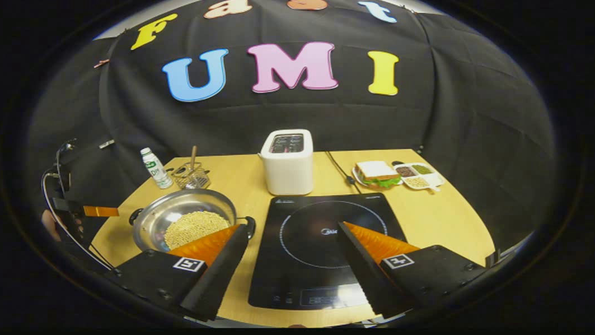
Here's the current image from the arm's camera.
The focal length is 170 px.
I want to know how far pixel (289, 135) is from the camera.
51.1 cm.
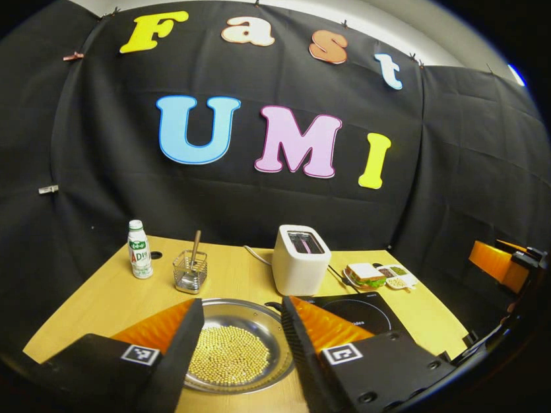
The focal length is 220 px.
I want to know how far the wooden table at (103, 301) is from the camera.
35.7 cm.
